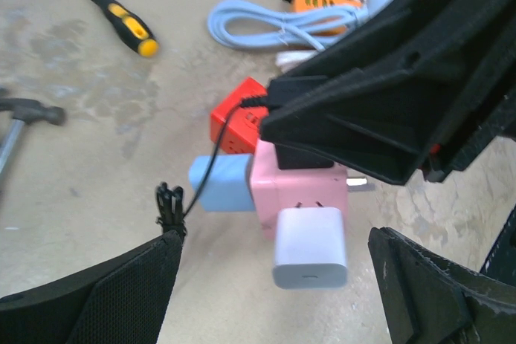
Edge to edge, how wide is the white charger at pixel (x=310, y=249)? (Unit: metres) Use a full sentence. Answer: The white charger at pixel (x=310, y=249) is approximately 0.039 metres in width.
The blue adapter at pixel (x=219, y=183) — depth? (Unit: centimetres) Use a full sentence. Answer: Measured from the camera, the blue adapter at pixel (x=219, y=183) is 21.9 centimetres away.
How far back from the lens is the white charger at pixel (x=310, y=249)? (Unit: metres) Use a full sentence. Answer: Relative to the camera, the white charger at pixel (x=310, y=249) sits at a depth of 0.177 metres.
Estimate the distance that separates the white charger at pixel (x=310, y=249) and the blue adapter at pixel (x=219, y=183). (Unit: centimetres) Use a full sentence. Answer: Between the white charger at pixel (x=310, y=249) and the blue adapter at pixel (x=219, y=183), the distance is 8.2 centimetres.
